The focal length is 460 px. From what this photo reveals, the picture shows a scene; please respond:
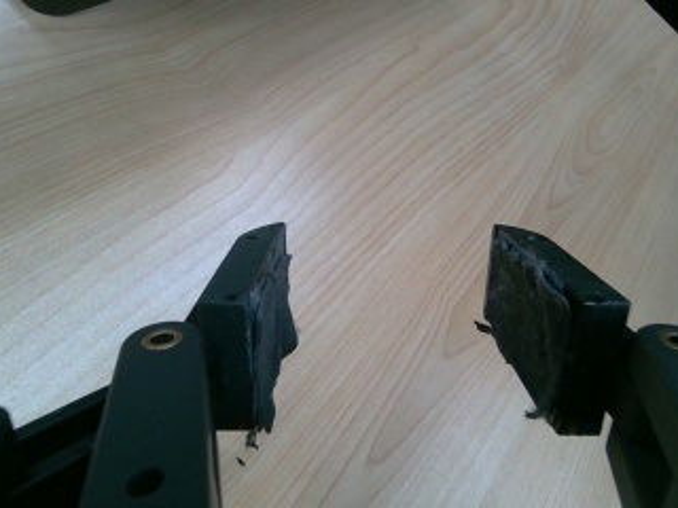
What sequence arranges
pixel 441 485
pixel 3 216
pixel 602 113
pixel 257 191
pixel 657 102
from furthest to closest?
1. pixel 657 102
2. pixel 602 113
3. pixel 257 191
4. pixel 441 485
5. pixel 3 216

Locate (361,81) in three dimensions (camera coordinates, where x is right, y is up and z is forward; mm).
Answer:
(12, 97, 257)

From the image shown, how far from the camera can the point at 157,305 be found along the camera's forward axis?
16.8 cm

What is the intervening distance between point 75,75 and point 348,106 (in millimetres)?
127

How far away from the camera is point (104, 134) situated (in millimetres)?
187

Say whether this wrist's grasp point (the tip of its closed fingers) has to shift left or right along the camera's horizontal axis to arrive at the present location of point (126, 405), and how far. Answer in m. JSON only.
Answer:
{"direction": "left", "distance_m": 0.038}

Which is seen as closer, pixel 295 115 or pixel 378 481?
pixel 378 481

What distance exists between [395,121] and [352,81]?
0.032 m

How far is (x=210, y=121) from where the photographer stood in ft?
0.686

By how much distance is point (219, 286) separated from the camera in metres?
0.081

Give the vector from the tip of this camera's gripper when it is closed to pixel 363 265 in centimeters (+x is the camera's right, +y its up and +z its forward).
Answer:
(0.0, 0.2, 9.6)

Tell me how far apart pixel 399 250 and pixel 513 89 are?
0.558 feet

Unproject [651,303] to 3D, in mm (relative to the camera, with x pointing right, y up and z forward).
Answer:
(191, -30, 277)

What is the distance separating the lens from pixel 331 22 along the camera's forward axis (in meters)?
0.268

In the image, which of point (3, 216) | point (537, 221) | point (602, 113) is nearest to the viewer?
point (3, 216)

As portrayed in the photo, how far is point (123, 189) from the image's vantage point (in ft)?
0.594

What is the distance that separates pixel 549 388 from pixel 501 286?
0.089 ft

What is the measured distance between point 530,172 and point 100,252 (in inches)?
9.46

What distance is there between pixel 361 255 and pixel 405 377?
0.057 meters

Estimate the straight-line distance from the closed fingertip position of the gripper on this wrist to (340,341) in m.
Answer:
0.082

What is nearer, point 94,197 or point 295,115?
point 94,197

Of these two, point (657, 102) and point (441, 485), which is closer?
point (441, 485)

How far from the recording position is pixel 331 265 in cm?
20.3

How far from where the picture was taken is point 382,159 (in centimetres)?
24.0

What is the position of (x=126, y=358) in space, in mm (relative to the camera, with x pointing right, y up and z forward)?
(-31, -15, 68)

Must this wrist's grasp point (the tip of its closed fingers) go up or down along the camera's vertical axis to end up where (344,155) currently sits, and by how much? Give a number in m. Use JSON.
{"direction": "up", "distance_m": 0.057}

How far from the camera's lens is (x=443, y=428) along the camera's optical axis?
192 millimetres
